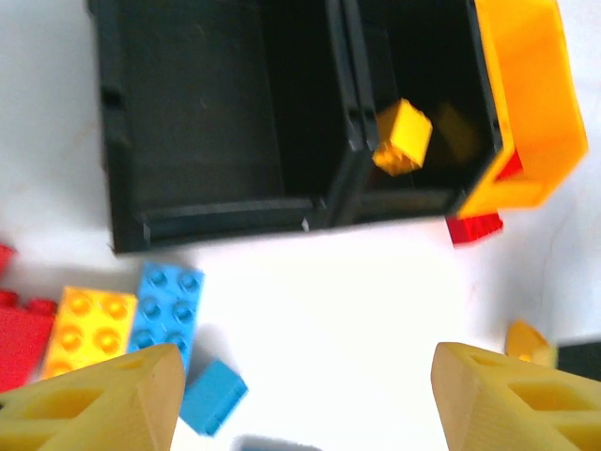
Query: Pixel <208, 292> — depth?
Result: The camera is 22.1 centimeters from pixel <208, 292>.
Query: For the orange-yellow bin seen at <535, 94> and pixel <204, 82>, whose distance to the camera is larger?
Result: The orange-yellow bin seen at <535, 94>, I'd say.
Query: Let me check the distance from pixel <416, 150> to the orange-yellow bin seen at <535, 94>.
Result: ~15.4 centimeters
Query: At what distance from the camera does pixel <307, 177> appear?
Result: 22.6 centimeters.
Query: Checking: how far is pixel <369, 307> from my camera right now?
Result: That's 27.5 centimeters.
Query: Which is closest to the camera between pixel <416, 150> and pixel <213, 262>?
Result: Pixel <213, 262> is in front.
